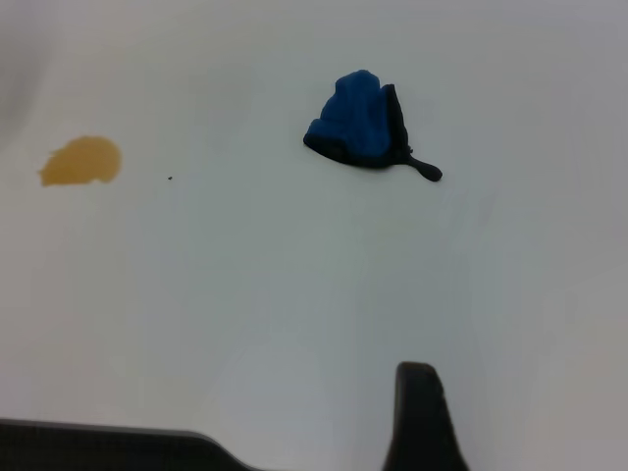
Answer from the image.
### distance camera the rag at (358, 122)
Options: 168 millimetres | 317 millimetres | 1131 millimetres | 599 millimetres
599 millimetres

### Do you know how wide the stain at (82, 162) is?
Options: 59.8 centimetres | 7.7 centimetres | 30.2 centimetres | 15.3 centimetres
7.7 centimetres

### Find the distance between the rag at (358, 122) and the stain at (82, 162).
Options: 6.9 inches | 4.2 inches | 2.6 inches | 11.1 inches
11.1 inches

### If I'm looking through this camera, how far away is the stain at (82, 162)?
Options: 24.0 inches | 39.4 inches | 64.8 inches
24.0 inches

